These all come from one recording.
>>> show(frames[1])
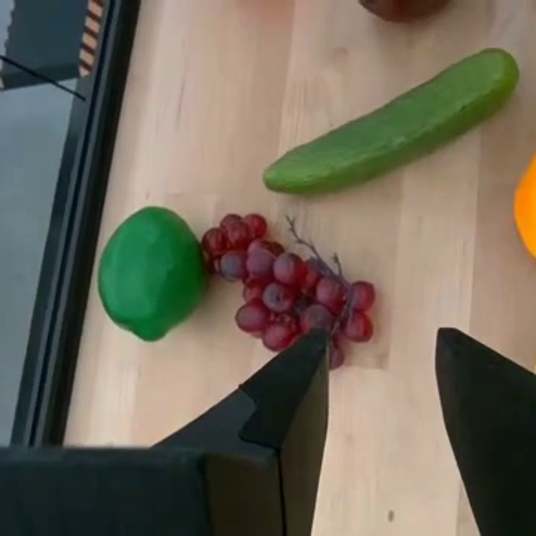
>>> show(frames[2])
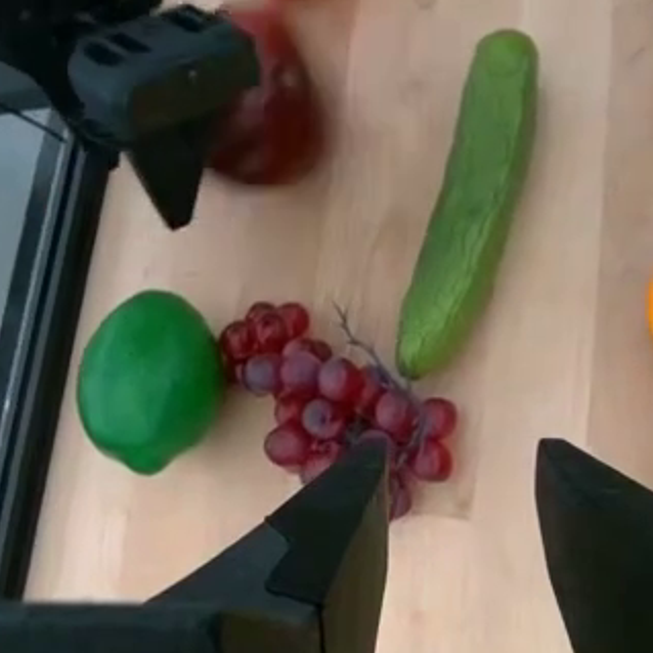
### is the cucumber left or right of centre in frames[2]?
right

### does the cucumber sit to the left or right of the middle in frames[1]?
right

